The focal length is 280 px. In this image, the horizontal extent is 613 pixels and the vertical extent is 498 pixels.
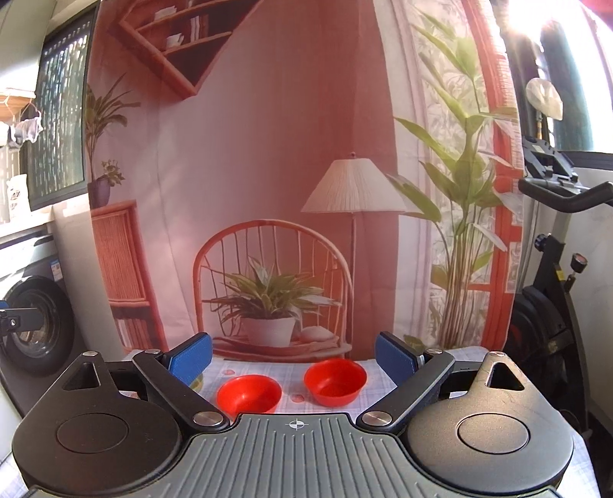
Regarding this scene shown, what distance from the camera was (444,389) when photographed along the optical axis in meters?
0.08

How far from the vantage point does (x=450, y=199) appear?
0.61m

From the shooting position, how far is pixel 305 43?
0.52 m

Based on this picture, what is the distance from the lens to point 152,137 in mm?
620

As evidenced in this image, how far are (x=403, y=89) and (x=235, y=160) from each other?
0.43 m

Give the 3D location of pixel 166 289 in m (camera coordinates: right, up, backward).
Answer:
(-0.348, -0.062, -0.740)

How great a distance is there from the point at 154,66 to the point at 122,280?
0.62m

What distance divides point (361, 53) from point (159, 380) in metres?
0.72

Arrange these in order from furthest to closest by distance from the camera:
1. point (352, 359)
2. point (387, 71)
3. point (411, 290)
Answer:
point (352, 359) → point (411, 290) → point (387, 71)

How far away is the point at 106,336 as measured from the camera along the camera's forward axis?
1.29m

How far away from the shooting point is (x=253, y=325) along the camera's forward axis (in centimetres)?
74.6

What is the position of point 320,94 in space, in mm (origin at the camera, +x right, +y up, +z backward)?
(62, 389, -561)

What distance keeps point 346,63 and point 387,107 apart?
5.65 inches

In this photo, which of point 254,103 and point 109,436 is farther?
point 254,103

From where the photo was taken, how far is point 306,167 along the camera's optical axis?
615 mm

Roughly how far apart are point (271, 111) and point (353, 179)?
24.4 cm

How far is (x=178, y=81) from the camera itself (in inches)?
22.52

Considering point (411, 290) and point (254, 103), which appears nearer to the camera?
point (254, 103)

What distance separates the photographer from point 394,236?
0.65 meters

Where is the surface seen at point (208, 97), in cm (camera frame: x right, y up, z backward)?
(-20.3, 40.8, -58.2)

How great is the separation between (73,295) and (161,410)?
1.66 m

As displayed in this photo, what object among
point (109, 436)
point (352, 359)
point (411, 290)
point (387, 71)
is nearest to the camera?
point (109, 436)

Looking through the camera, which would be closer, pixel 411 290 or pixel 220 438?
pixel 220 438
